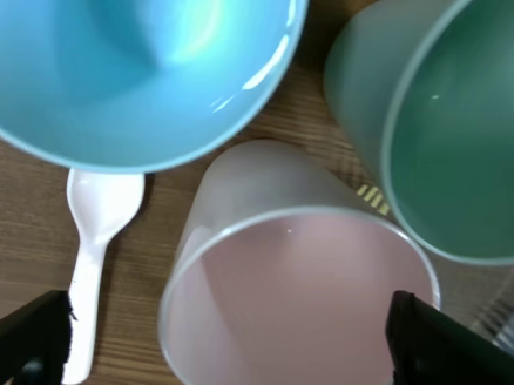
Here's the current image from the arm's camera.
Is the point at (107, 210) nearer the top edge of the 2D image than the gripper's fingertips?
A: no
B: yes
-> B
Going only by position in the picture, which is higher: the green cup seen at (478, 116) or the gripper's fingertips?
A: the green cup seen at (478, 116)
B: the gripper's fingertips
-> A
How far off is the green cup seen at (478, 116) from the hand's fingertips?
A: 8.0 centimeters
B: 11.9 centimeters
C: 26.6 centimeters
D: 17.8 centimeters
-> B
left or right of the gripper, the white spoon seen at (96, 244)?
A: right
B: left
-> B
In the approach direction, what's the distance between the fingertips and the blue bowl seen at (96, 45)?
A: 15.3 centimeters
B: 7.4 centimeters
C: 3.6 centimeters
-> B
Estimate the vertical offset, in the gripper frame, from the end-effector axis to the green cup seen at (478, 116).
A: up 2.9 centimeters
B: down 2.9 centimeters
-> A
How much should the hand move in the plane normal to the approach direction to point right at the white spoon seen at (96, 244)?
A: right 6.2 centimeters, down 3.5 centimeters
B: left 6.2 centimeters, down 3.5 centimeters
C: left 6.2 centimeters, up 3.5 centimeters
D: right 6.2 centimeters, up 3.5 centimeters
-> B
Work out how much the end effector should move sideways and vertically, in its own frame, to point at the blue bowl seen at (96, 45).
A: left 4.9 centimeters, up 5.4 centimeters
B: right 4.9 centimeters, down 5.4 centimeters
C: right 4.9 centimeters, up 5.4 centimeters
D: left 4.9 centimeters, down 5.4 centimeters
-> A
